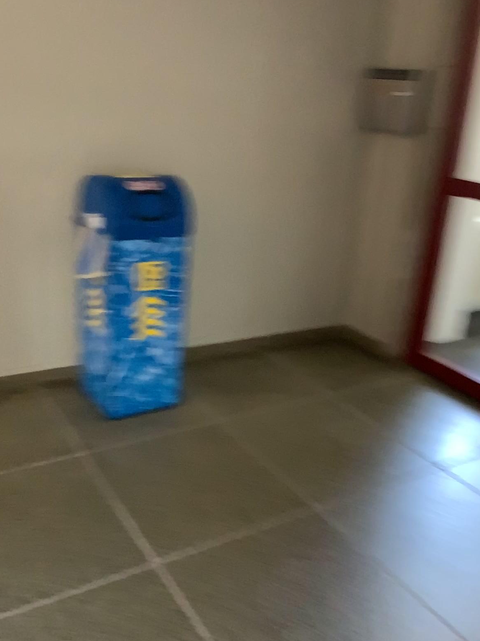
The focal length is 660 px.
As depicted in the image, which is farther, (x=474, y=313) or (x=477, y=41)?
(x=474, y=313)

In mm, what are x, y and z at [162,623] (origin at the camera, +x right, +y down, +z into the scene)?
(-227, 884, 1948)

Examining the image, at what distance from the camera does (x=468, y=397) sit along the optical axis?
3.57 m

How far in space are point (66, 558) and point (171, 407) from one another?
1.08 meters

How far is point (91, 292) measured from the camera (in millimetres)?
2889

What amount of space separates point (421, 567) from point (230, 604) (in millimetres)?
686

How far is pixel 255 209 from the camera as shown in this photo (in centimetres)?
357

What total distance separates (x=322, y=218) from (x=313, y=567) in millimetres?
2124

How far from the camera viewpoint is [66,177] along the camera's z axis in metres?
2.99

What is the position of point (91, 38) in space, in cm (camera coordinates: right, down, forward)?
(-65, -123, 286)

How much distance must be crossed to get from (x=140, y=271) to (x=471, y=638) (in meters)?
1.80

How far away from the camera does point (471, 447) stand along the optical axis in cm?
308

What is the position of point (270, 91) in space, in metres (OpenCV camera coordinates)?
(0.16, -1.18, 3.40)

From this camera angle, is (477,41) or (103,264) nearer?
(103,264)

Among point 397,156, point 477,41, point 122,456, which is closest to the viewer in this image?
point 122,456

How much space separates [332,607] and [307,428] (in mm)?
1128

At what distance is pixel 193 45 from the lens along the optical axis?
3127 mm

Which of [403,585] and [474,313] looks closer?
[403,585]

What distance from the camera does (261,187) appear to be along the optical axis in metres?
3.55

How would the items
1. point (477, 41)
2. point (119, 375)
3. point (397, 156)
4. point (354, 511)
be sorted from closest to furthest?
point (354, 511) < point (119, 375) < point (477, 41) < point (397, 156)

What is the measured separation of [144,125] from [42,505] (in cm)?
175

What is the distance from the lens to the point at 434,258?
3840 millimetres

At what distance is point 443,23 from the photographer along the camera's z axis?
3.35 meters
